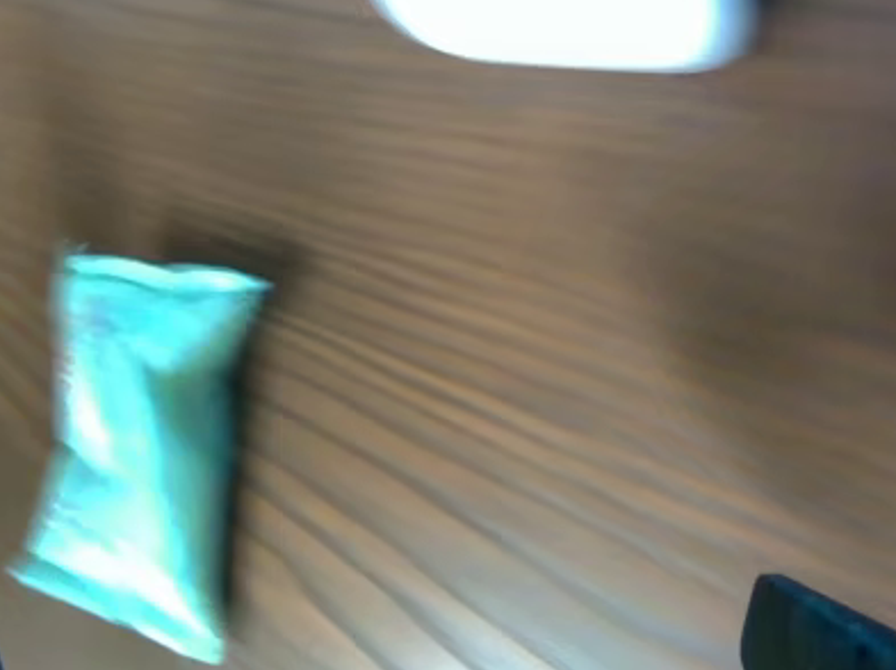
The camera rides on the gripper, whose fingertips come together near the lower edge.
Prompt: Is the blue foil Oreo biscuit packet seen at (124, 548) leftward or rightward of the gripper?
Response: left

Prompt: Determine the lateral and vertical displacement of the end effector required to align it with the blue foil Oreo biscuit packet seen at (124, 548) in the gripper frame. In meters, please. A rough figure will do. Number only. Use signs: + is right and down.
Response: -0.07, 0.07

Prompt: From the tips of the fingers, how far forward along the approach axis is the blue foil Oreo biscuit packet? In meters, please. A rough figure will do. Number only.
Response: 0.12

